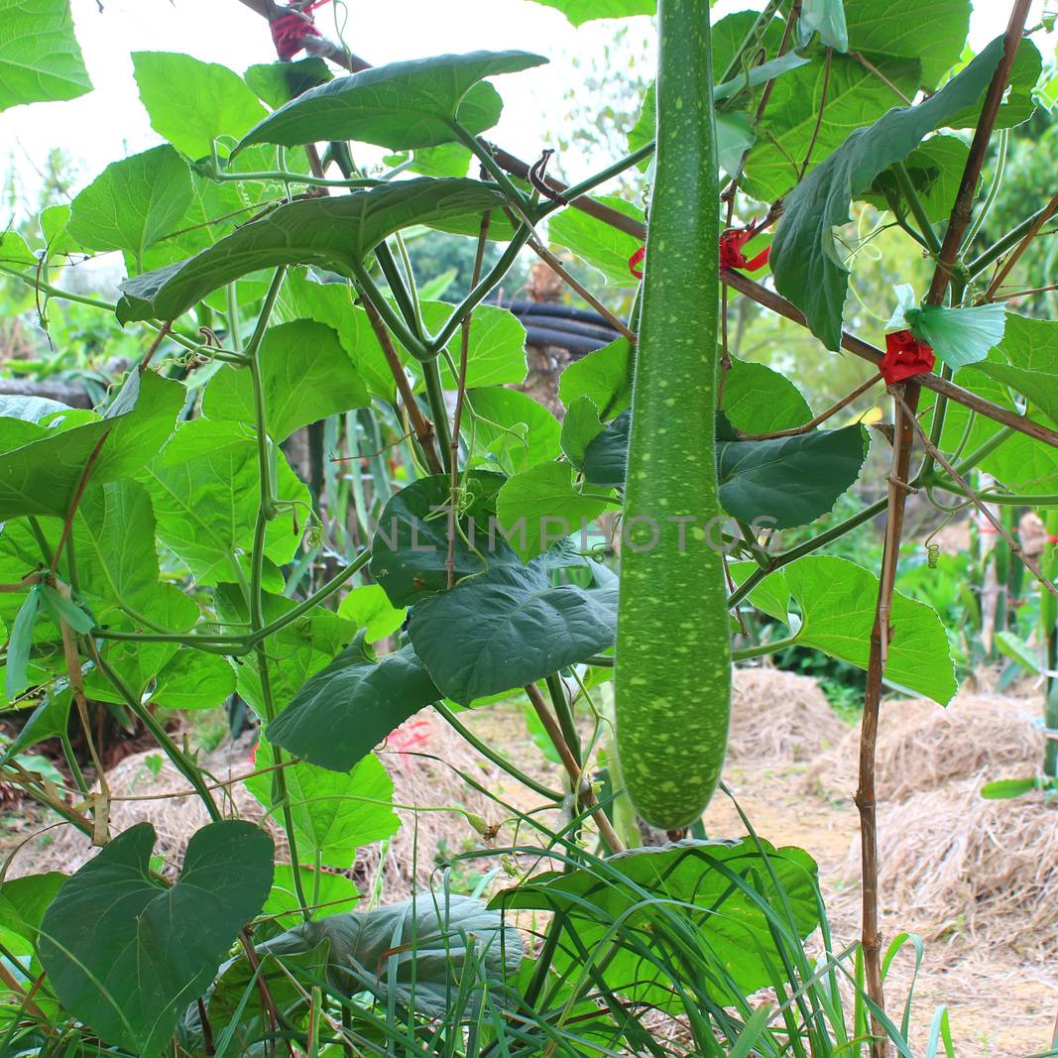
distance the hay pile at (1025, 862) to the green leaf at (305, 241): 9.6 ft
viewer distance to the green leaf at (305, 241): 3.3 ft
estimated depth of pixel (983, 835): 11.6 ft
the hay pile at (1025, 862) depth from viewpoint: 11.2 ft
closest to lens, pixel (908, 31) or pixel (947, 764): pixel (908, 31)
depth at pixel (1011, 730): 14.9 ft
3D distance between pixel (947, 764) and pixel (908, 31): 12.4 ft
